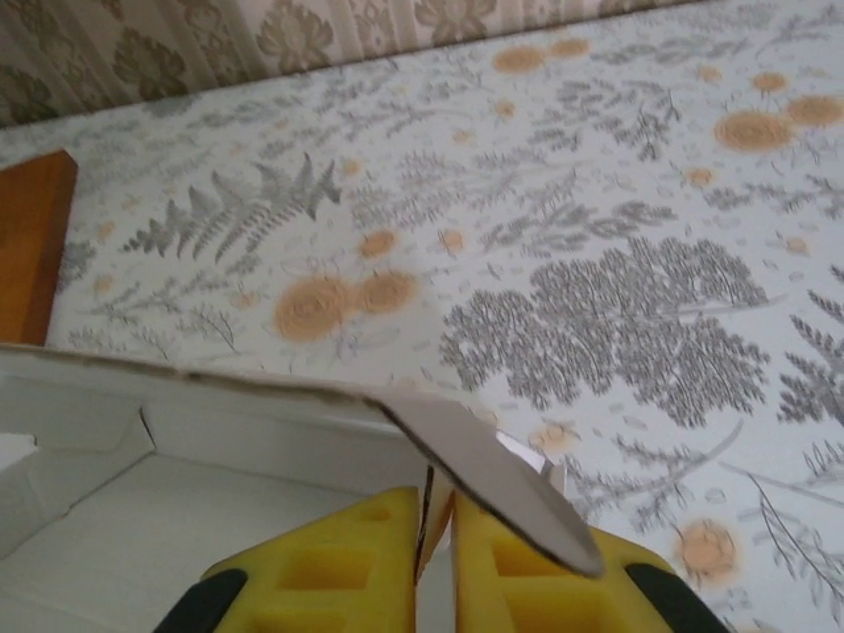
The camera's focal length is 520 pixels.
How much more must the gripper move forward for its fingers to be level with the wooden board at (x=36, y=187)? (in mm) 324 mm.
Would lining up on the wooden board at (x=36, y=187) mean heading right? No.
